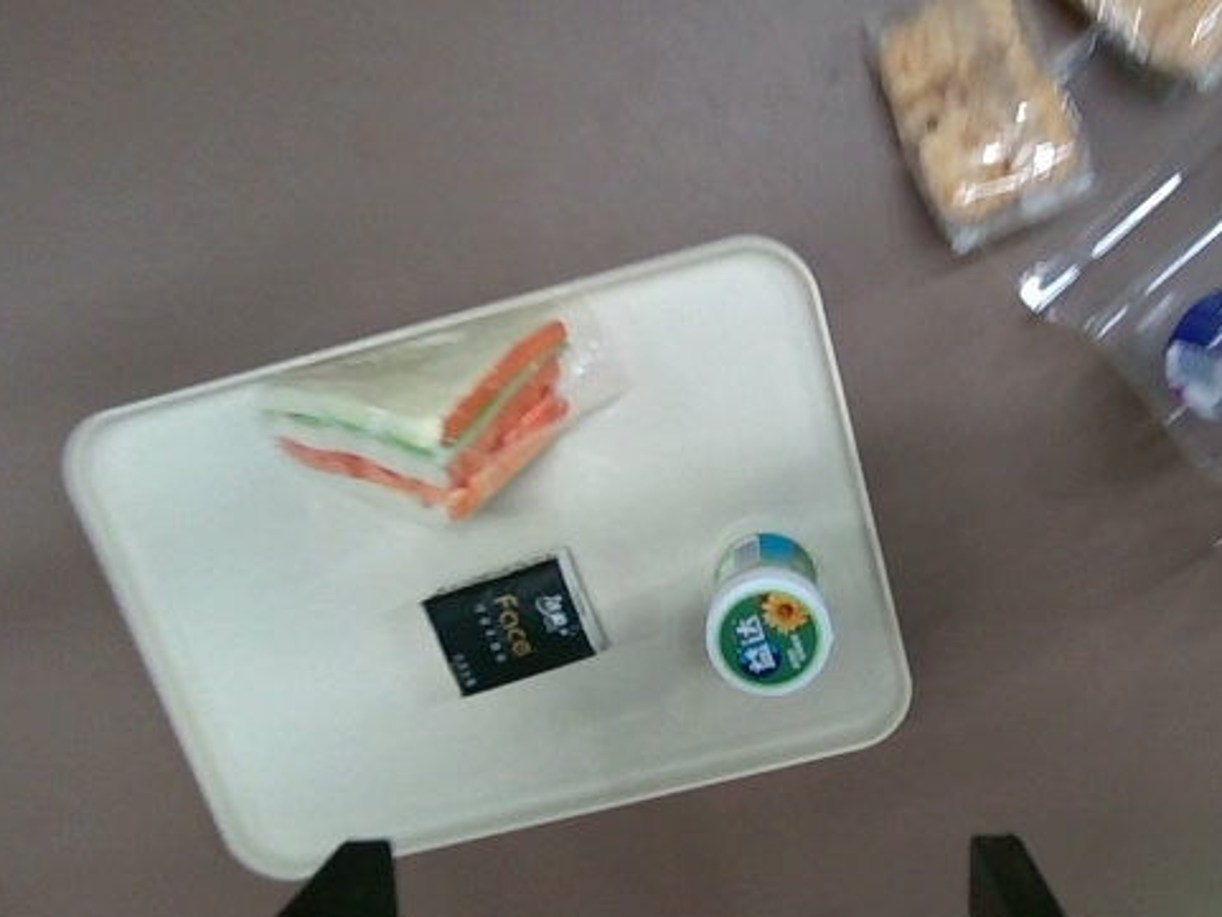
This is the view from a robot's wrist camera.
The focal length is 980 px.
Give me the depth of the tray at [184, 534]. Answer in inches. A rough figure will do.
20 in
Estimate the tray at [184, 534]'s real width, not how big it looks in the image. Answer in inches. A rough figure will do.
11 in
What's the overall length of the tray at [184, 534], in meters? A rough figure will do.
0.39 m
